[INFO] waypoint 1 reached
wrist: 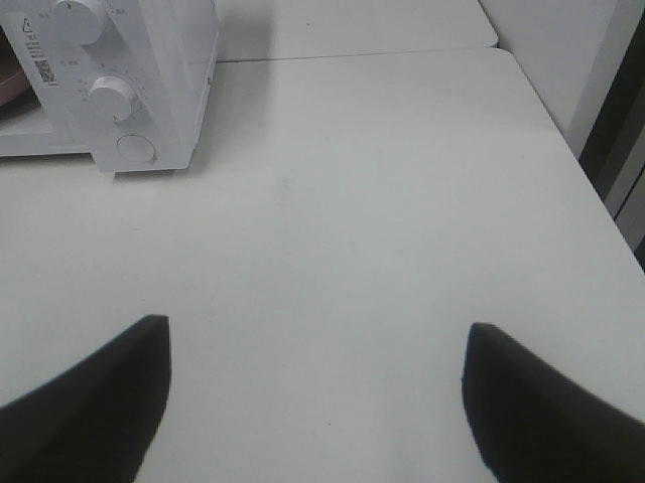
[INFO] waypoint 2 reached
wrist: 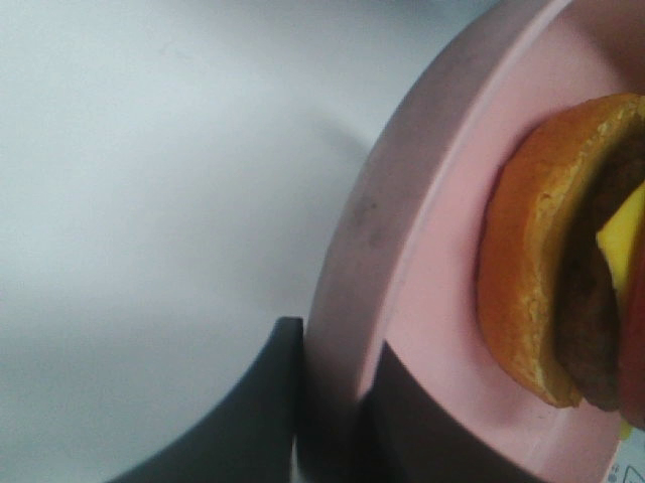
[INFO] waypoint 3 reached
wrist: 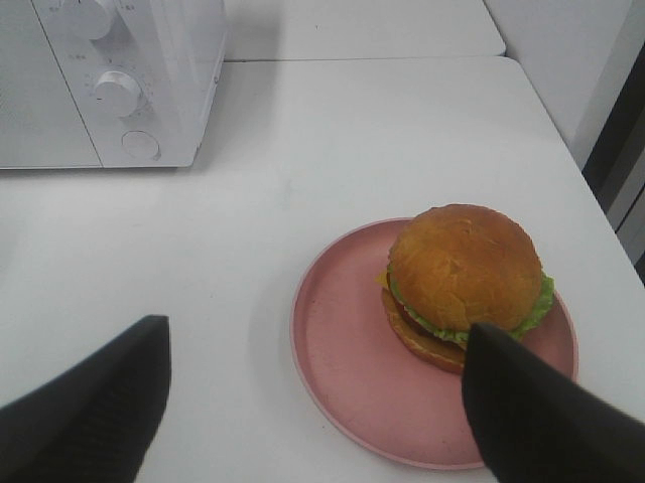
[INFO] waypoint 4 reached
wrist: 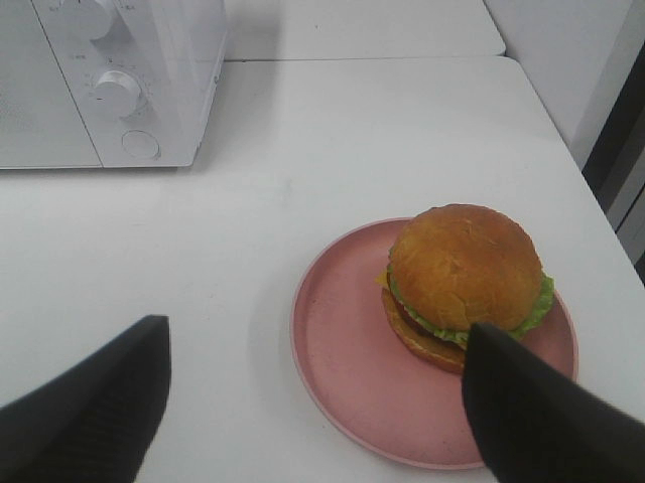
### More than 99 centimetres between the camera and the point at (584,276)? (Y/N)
N.

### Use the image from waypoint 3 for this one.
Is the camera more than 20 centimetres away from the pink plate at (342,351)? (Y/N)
Y.

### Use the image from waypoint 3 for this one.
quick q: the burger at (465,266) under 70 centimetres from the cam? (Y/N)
Y.

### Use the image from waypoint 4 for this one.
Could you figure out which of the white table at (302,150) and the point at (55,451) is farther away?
The white table at (302,150).

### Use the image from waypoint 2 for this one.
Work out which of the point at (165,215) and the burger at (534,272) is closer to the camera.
The burger at (534,272).

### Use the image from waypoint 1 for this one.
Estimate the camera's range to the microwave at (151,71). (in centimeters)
Roughly 44.3 centimetres.

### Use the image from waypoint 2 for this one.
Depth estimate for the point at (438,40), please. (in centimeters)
Roughly 32.0 centimetres.

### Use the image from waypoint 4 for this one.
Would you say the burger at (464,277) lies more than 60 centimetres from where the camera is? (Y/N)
N.

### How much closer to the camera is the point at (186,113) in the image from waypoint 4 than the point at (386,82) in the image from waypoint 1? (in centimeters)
15.4 centimetres.

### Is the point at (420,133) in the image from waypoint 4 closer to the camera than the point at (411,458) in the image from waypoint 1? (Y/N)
N.

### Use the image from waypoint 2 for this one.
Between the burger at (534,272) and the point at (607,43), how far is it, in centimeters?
Roughly 6.8 centimetres.

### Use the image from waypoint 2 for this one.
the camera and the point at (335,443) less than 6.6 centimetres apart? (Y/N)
N.

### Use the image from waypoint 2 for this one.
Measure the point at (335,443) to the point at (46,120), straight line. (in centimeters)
Roughly 15.6 centimetres.

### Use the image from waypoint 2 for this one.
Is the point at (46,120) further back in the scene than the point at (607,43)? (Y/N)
Y.

